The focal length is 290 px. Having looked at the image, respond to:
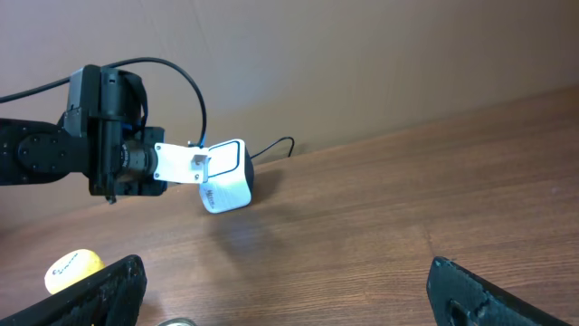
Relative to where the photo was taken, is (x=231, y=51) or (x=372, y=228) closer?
(x=372, y=228)

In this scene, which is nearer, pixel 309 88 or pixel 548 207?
pixel 548 207

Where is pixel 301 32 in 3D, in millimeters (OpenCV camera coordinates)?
(28, -242, 546)

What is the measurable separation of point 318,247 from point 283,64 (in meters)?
0.366

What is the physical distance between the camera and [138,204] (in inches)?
26.99

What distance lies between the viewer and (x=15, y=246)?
69.6 cm

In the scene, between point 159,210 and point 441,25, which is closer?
point 441,25

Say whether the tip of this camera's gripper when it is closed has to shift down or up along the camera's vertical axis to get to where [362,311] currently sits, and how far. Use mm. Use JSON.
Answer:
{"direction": "down", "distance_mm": 106}

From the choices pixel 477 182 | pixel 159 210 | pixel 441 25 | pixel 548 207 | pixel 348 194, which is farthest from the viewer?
pixel 159 210

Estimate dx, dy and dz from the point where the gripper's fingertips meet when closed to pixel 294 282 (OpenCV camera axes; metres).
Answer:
(0.009, 0.102, 0.237)

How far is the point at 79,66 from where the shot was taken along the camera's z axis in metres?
0.615

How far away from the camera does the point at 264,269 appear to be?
0.366m

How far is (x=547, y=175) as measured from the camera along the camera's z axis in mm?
356

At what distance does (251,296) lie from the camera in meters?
0.334

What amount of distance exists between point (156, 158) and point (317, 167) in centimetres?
29.0

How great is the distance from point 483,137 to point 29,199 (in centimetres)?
107.5

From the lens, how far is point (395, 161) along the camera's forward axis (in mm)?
495

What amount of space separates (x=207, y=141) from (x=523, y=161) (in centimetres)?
57.3

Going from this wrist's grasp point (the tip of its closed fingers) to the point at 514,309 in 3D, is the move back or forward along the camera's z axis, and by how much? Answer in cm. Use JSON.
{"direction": "back", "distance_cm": 3.3}

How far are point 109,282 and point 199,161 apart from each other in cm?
36.5

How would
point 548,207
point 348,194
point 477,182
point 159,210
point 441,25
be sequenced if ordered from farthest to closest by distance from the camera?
point 159,210
point 441,25
point 348,194
point 477,182
point 548,207

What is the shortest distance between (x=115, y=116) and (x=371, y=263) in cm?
32.2

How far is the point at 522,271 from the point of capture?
0.261 meters

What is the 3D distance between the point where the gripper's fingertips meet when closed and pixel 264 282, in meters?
0.274

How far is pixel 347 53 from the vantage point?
1.820 feet

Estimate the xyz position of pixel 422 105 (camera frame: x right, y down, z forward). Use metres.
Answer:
(0.271, -0.113, 0.586)

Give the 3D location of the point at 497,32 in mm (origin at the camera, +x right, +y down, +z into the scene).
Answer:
(372, -230, 514)
